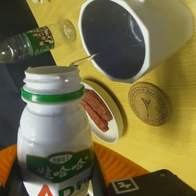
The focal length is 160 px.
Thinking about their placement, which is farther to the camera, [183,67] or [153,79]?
[153,79]

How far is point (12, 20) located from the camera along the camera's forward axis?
57.1 cm

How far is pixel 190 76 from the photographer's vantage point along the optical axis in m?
0.185

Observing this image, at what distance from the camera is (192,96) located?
19.6cm

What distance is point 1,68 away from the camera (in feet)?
1.889

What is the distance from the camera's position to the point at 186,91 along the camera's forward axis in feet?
0.660

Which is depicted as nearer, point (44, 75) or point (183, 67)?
point (44, 75)

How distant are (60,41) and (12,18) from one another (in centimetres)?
47.0

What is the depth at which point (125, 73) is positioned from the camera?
129mm

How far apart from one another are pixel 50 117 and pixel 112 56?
0.090m

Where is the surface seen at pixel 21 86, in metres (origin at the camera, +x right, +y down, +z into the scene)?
(-0.322, -0.053, 0.614)

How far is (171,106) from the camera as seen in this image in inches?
9.46

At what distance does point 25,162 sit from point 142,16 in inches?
5.38

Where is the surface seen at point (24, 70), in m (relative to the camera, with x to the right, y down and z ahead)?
(-0.303, -0.131, 0.602)

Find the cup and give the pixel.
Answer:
(131, 38)

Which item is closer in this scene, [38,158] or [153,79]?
[38,158]

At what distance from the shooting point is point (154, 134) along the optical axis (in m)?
0.316

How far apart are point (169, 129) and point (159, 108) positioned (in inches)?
2.23
